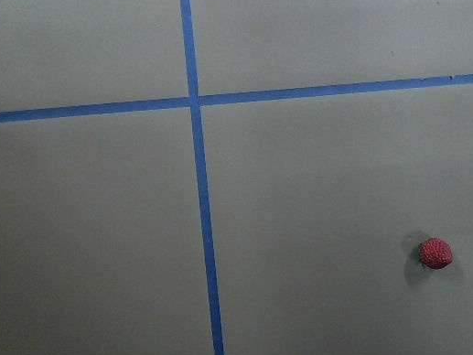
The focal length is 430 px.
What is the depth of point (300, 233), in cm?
43.3
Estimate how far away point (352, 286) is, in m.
0.437
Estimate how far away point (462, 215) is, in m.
0.445
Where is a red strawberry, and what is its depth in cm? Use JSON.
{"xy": [435, 251], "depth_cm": 41.6}
